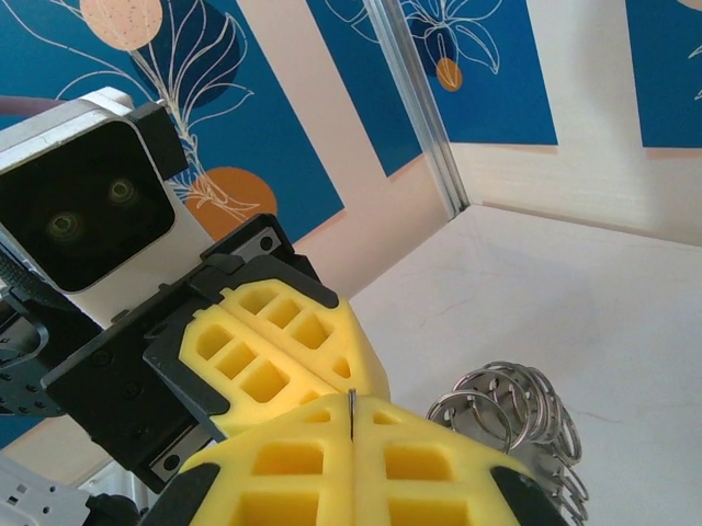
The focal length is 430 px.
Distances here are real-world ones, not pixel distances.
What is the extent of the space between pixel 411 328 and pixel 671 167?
0.40m

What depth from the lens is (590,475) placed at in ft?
1.28

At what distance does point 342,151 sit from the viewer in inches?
31.69

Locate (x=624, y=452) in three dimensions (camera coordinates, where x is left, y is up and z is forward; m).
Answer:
(-0.255, -0.175, 0.394)

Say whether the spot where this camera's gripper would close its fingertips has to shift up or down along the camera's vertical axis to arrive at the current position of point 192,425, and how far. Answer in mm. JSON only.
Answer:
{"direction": "down", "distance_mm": 27}

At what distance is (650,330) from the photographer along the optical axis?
483mm

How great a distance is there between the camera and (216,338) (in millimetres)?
130

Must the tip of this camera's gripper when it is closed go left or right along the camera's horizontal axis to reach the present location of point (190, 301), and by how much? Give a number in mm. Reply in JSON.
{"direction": "left", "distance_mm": 55}

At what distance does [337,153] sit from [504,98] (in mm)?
299

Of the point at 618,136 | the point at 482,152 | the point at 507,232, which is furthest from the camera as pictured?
the point at 482,152

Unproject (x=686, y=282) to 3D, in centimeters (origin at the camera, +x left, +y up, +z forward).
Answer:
(-40.5, -2.3, 51.2)

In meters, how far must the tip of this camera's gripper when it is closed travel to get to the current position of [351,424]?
0.02

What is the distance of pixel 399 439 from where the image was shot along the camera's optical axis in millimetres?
72

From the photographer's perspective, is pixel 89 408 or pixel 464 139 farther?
pixel 464 139

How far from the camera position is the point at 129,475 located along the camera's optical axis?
0.67 meters

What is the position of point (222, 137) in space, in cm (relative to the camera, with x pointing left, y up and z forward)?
(20.6, 20.4, 69.8)

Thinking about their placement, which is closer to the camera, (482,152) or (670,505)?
(670,505)

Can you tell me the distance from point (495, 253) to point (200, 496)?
72.3cm

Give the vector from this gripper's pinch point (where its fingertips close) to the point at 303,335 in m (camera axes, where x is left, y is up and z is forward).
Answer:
(0.015, 0.012, 0.031)

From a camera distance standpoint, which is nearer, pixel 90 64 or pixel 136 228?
pixel 136 228

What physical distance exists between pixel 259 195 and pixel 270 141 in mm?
93

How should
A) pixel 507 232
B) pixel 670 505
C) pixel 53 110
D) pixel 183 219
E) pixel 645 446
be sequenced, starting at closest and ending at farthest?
pixel 53 110 < pixel 183 219 < pixel 670 505 < pixel 645 446 < pixel 507 232

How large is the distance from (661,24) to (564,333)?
1.173 ft

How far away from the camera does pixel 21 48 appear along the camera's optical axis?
21.87 inches

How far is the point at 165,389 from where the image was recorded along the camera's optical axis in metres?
0.15

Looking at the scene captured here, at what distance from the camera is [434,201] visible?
93.6 cm

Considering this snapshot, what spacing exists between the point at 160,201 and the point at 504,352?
50.5cm
